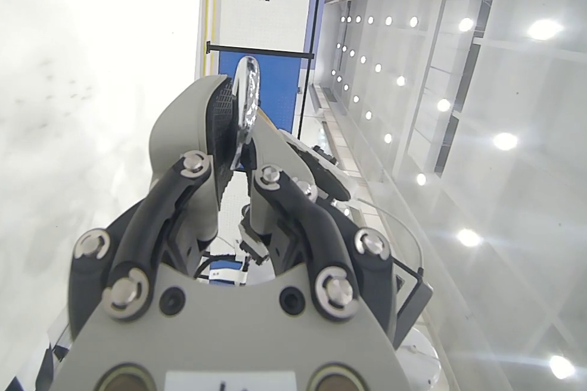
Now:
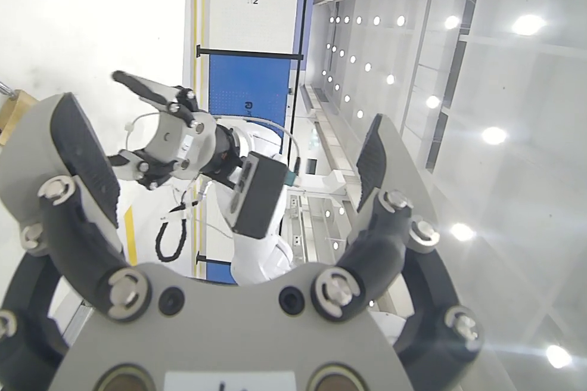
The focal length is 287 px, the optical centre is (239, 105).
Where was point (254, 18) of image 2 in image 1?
[266, 16]
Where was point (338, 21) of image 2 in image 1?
[349, 21]
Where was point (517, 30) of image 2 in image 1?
[533, 34]
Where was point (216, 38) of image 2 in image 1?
[226, 35]
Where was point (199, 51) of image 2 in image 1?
[209, 47]
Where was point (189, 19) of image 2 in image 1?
[200, 15]
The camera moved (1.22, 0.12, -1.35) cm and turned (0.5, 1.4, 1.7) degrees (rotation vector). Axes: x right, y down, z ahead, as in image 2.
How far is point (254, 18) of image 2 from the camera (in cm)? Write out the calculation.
Match in image 1: (266, 16)
Lens distortion: small
With the camera's turn undone = (266, 16) rotated by (-0.5, -1.4, -1.7) degrees = (256, 18)
Disparity in x = 256 - 254 = 2 px, too small to triangulate
Depth by eye ~ 304.7 cm
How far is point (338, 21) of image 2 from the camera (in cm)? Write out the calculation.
Match in image 1: (349, 21)
Lens distortion: small
With the camera's turn undone = (349, 21) rotated by (-0.5, -1.4, -1.7) degrees = (338, 21)
Disparity in x = 338 - 338 = 0 px, too small to triangulate
Depth by eye ~ 793.9 cm
